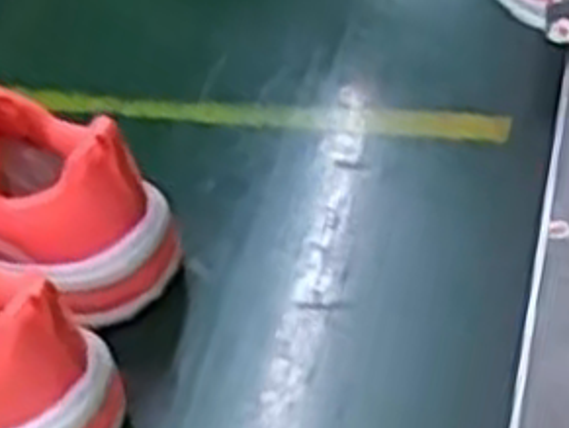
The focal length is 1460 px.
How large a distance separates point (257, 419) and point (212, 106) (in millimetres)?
231

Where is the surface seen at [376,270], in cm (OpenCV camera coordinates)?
(4.9, 3.0, 77.3)

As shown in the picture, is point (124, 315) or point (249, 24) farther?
point (249, 24)

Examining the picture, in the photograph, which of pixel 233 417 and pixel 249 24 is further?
pixel 249 24

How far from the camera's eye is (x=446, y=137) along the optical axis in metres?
0.835

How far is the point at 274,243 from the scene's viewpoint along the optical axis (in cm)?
78.8

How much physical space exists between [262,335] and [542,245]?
0.149 m

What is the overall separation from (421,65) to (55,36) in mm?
382

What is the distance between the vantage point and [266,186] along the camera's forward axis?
0.823 m

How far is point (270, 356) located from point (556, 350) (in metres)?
0.147

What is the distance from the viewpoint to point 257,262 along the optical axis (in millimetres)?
778

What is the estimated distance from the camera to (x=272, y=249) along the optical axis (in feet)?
2.579

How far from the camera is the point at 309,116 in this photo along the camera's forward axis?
0.853 meters

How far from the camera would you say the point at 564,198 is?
28.64 inches

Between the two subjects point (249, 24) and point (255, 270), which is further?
point (249, 24)

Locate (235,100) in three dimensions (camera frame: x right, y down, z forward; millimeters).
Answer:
(-29, -67, 866)

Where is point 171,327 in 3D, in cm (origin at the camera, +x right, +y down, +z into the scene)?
(-5.8, 5.8, 76.4)

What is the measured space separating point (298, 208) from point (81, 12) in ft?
2.416

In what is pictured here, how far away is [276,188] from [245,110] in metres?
0.066

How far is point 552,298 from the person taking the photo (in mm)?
698

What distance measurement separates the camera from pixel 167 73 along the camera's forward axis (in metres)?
1.527
